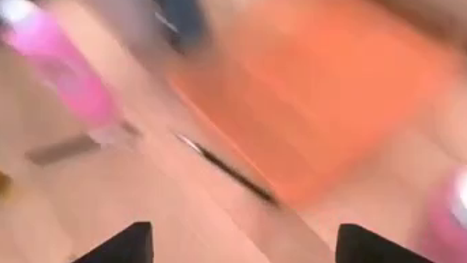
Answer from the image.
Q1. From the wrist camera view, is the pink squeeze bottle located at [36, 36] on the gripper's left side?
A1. Yes

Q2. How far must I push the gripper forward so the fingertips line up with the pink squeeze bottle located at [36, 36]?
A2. About 13.1 inches

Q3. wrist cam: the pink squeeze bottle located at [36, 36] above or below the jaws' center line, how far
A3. Up 1.0 inches

